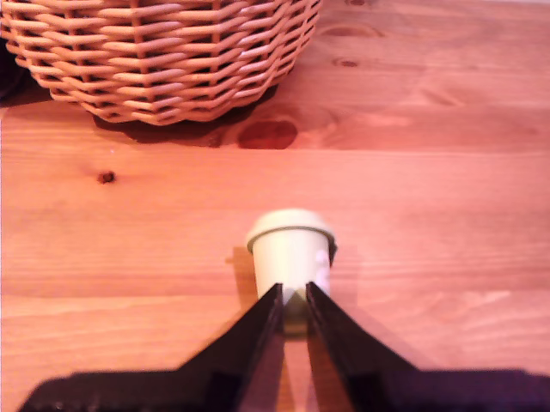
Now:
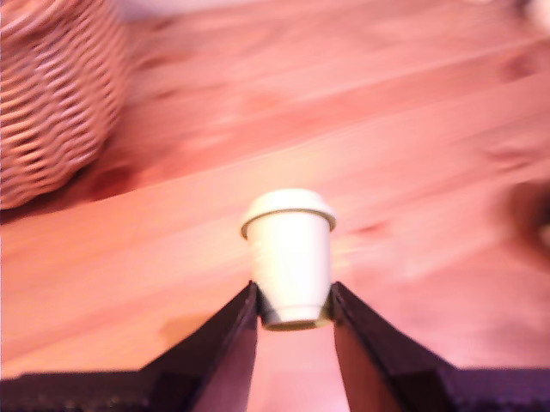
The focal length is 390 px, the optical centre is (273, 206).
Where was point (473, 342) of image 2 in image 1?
out of view
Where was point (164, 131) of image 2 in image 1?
[339, 98]
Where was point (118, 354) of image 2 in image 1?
hidden
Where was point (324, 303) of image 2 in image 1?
moved
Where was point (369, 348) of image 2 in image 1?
on the gripper
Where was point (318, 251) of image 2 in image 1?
moved
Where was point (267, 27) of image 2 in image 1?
[480, 24]
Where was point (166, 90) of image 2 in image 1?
[350, 59]
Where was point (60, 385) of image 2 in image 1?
on the gripper
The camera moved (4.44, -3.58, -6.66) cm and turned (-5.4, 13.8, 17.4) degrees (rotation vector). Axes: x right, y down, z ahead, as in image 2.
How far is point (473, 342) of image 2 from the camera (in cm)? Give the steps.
Same point in image 1: out of view, so can't triangulate
Depth by eye: about 23.2 cm
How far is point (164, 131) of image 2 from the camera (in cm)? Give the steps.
Same point in image 1: (339, 98)
Lens distortion: small
Corrected for the turn = (339, 98) rotated by (5.4, -13.8, -17.4) degrees = (204, 57)
Disparity in y = 57 - 131 = -74 px
Pixels from centre = 57 - 206 = -149 px
Depth = (focal length * move down - pixels from centre * move ahead) / disparity = (390 * (-3.58) - (-149) * (-6.66)) / (-74) = (-1396.2 - 992.34) / (-74) = -2388.54 / (-74) = 32.3 cm
